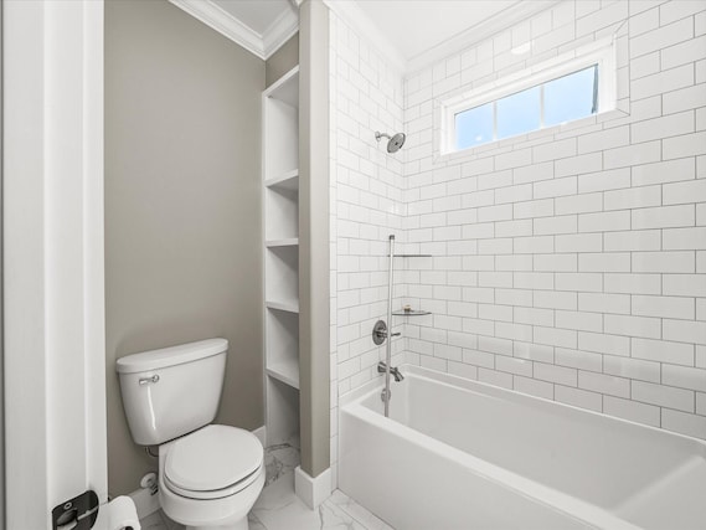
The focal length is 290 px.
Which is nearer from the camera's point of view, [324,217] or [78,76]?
[78,76]

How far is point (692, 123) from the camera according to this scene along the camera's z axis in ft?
3.93

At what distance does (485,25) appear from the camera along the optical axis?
66.7 inches

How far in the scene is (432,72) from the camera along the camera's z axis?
199 cm

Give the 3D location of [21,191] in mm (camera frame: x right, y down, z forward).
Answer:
(-357, -79, 328)

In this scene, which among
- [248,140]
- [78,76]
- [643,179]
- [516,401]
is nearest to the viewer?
[78,76]

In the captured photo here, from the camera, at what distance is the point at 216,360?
1567 millimetres

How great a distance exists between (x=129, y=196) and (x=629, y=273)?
94.8 inches

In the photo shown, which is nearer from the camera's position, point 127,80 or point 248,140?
point 127,80

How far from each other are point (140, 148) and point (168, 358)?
40.6 inches

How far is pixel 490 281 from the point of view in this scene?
68.1 inches

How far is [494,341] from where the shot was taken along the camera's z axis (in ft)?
5.63

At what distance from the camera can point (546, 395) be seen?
1.54 metres

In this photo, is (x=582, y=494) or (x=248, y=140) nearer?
(x=582, y=494)

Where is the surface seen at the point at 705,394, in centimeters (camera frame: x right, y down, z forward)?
(149, 55, 118)

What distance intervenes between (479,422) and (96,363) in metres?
1.88

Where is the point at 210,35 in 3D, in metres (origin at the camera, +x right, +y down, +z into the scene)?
(-0.82, -1.34, 1.73)

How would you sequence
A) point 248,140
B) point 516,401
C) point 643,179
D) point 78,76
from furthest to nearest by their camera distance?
1. point 248,140
2. point 516,401
3. point 643,179
4. point 78,76

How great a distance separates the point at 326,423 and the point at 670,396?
1.60m

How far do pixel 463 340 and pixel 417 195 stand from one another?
104 cm

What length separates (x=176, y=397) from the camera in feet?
4.64

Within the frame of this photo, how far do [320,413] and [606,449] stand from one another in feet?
4.53

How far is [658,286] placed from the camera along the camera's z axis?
1269mm
